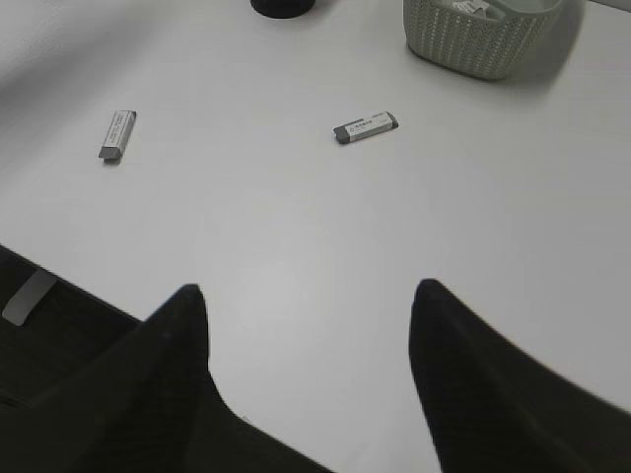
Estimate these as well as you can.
| the basket at pixel column 485, row 48 distance along gripper axis | 38 centimetres |
| required lateral move for the eraser at pixel column 382, row 122 | right |
| end effector centering move for the basket at pixel column 485, row 48 | 17 centimetres right, 3 centimetres up |
| axial distance tip to the eraser at pixel column 382, row 122 | 35 centimetres |
